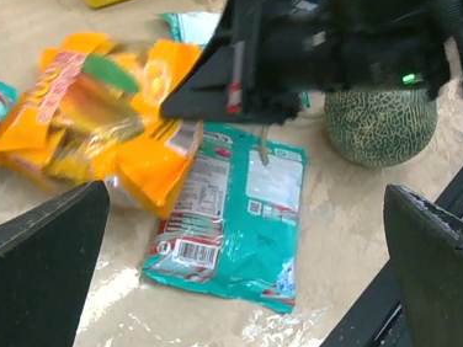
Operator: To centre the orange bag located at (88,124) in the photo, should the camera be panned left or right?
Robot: left
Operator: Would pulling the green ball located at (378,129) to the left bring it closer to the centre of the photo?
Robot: yes
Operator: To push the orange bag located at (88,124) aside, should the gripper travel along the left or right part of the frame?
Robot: left
